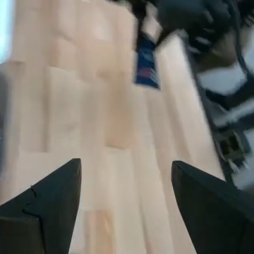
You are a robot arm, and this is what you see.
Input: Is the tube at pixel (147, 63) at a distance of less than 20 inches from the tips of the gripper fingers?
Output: yes
